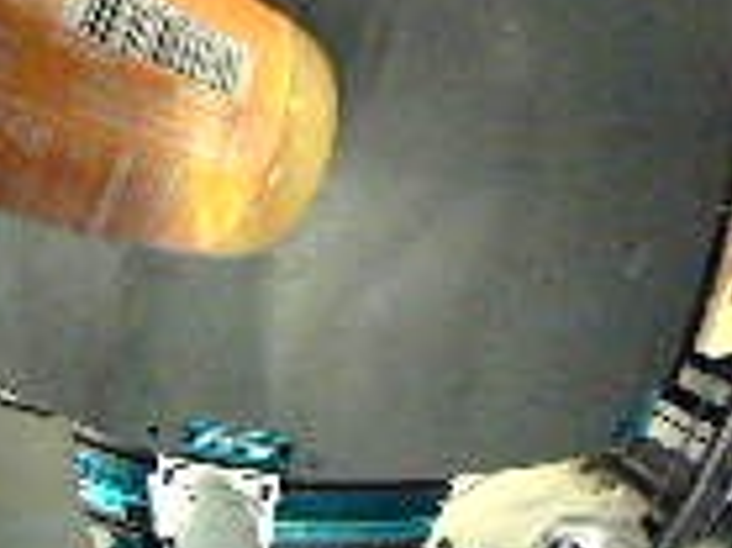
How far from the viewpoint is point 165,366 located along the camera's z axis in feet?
1.046

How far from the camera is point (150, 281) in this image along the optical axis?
0.296 m

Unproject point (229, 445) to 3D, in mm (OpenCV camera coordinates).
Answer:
(-117, 150, 351)

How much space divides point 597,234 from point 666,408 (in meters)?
1.726

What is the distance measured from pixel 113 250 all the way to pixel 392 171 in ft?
0.717

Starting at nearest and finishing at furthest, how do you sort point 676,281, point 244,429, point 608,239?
point 244,429 < point 608,239 < point 676,281

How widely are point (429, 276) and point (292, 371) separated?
13.6 cm

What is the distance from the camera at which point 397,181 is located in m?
0.318

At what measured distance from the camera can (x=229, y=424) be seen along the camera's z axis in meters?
0.348

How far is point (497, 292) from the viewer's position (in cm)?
37.5

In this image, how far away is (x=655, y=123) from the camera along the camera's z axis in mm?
378

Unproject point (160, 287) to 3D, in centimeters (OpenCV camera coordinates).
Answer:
(-15.0, 1.8, 29.9)

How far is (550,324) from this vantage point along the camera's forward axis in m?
0.406

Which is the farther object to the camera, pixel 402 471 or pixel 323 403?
pixel 402 471

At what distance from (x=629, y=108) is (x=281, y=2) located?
1.254 feet

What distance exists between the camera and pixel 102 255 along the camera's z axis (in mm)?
281

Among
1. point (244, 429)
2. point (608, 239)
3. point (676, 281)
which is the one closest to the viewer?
point (244, 429)

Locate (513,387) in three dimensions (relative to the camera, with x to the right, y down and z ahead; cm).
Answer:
(14.4, 12.5, 41.7)

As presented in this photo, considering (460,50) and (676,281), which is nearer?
(460,50)

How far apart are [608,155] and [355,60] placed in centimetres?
28.9

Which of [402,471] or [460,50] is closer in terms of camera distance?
[460,50]

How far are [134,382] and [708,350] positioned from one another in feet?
2.691

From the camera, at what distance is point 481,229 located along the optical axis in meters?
0.351
